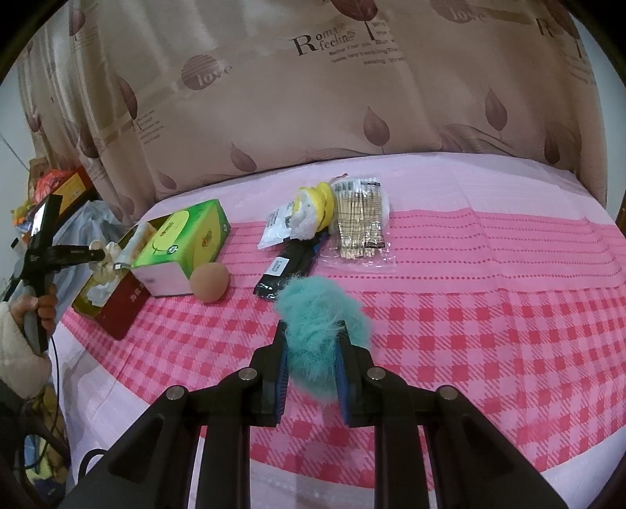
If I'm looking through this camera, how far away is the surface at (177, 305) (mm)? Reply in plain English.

Along the camera's viewing axis, the surface at (177, 305) is 269 mm out.

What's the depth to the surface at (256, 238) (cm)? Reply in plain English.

The surface at (256, 238) has a depth from the camera of 33.0 cm.

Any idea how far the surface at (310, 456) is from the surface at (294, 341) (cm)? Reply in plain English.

Taking depth into account, the surface at (310, 456) and the surface at (294, 341) are 8.8 cm apart.

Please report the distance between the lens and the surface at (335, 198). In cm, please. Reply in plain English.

The distance between the lens and the surface at (335, 198) is 26.5 cm.

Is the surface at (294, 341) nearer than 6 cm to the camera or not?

no

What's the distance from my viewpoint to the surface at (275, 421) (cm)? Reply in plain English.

The camera sees the surface at (275, 421) at a depth of 6.5 cm.

